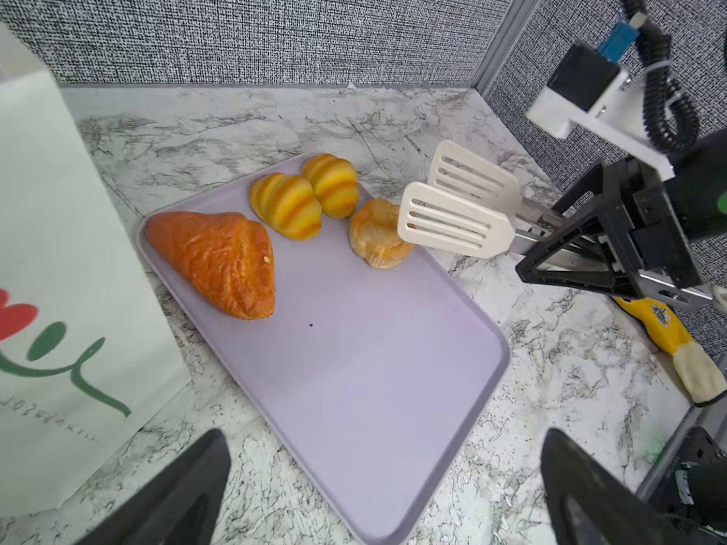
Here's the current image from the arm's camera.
**Question:** What is the Euclidean distance from the gripper fingertips to the bag located at (44, 364) (mm)?
**Answer:** 156 mm

**Question:** Along the line the hand is pointing, how far ahead of the fingertips does the tray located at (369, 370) lie (mm)?
**Answer:** 198 mm

**Question:** Quick one: lateral offset from the jaws to the tray (mm)?
**Answer:** left: 10 mm

